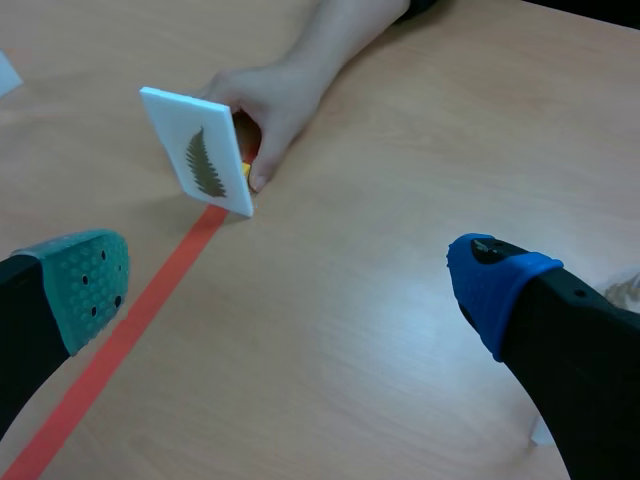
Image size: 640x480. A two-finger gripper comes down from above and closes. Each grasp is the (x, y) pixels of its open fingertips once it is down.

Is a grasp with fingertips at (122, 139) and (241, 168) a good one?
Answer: No

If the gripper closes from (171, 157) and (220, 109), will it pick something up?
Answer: Yes

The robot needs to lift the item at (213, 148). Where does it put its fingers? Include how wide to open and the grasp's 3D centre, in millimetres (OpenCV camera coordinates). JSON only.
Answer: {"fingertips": [[138, 119], [250, 152]], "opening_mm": 89, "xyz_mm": [-93, -72, 272]}

